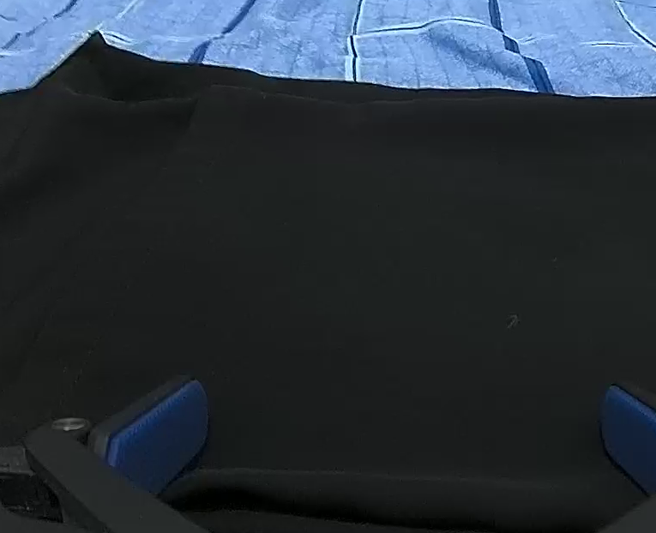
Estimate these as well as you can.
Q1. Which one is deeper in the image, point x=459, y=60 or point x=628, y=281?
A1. Point x=459, y=60

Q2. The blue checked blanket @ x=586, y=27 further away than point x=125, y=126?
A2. Yes

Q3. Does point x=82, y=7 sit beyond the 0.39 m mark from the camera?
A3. Yes

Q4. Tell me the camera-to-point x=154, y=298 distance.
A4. Approximately 0.189 m

